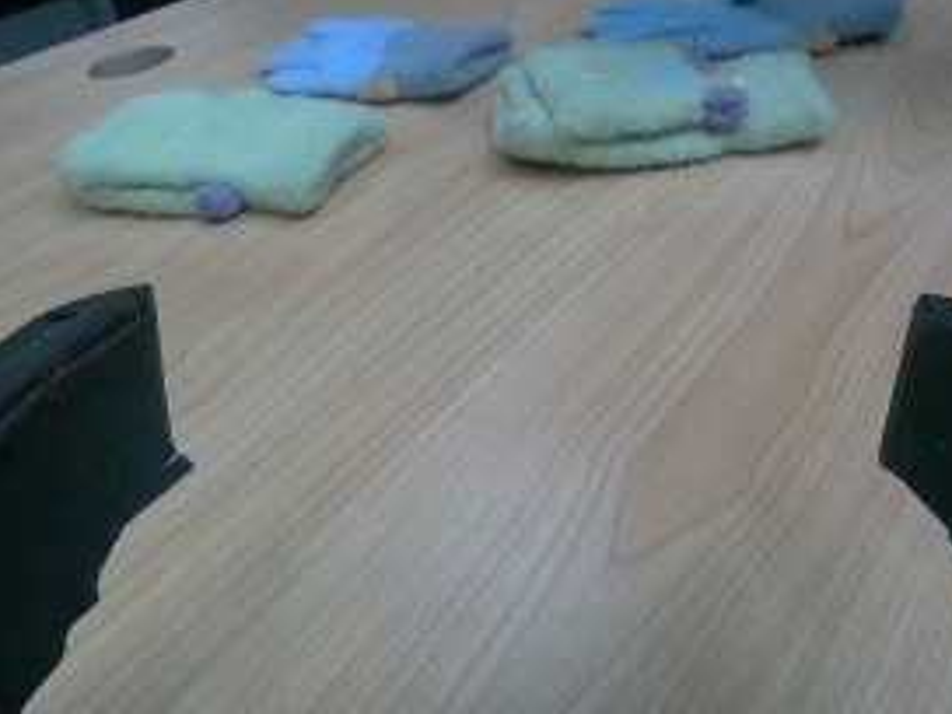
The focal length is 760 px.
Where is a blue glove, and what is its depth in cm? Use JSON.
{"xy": [369, 57], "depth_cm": 35.9}
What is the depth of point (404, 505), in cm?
16.0
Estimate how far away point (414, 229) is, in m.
0.249
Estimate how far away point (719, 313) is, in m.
0.199
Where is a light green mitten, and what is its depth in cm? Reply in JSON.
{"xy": [194, 152], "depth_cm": 27.7}
